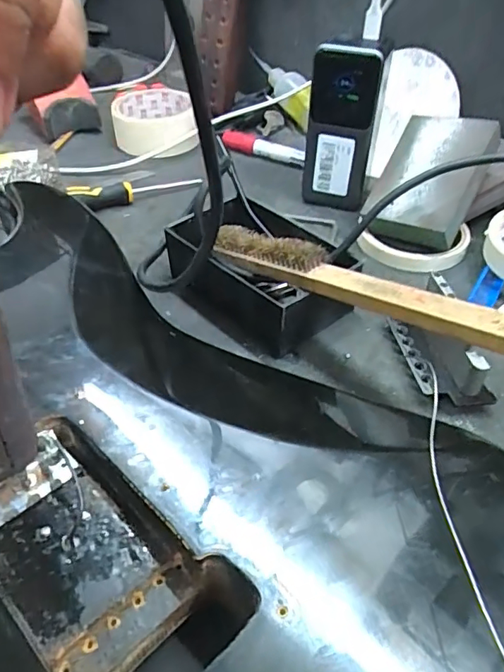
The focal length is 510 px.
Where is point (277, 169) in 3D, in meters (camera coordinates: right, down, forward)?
(0.025, -0.169, 0.522)

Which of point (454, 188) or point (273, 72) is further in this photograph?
point (273, 72)

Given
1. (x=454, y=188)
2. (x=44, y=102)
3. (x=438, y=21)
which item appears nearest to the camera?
(x=454, y=188)

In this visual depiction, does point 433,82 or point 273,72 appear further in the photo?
point 273,72

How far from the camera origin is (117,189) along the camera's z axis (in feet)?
1.517

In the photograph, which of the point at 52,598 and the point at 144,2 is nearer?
the point at 52,598

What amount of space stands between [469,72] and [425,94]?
0.041 meters

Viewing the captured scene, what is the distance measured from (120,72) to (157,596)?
0.673 m

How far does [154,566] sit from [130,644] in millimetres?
27

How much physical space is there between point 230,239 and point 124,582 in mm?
235

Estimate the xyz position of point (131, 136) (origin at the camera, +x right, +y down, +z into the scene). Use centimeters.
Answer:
(-12.9, -21.3, 55.0)

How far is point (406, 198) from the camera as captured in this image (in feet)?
1.287

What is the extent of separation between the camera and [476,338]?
0.760 ft

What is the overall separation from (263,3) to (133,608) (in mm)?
591

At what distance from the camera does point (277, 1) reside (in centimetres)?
55.6

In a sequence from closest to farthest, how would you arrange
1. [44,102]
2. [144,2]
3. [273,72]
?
[44,102]
[273,72]
[144,2]

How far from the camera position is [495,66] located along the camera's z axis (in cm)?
44.3

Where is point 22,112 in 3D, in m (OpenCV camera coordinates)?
(-0.268, -0.260, 0.598)

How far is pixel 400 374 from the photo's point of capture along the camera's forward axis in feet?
1.057

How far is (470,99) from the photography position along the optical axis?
464 millimetres

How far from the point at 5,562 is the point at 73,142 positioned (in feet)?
1.569

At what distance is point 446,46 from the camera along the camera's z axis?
1.531ft

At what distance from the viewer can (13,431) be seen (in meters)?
0.184
